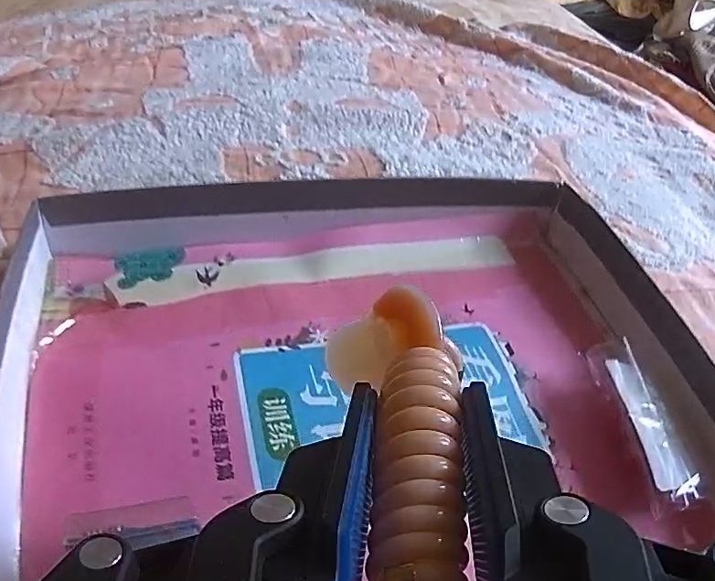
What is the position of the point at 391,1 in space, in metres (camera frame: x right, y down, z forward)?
(0.036, -0.352, 0.624)

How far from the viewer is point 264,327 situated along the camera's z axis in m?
0.257

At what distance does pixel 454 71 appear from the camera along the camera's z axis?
0.538 metres

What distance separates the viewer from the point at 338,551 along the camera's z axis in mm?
74

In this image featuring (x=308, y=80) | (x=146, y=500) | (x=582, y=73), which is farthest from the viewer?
(x=582, y=73)

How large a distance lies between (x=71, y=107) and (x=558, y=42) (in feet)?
1.947

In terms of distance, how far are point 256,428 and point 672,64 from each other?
157.2 cm

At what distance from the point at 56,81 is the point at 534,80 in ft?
1.575

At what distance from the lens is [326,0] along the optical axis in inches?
25.21

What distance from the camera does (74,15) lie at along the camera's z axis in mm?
536

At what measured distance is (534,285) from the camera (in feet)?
1.003

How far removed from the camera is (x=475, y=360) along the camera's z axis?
0.255m

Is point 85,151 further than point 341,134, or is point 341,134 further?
point 341,134

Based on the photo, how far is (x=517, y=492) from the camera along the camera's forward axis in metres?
0.083

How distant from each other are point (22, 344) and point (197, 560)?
0.624 ft

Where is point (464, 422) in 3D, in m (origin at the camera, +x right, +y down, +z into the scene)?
(0.020, 0.026, 0.105)

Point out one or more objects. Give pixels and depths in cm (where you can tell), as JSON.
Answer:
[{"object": "small clear packet", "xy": [639, 424]}, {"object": "orange-brown beaded bracelet", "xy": [421, 447]}, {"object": "shallow box", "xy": [1, 327], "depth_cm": 19.5}]

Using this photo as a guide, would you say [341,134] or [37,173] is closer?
[37,173]
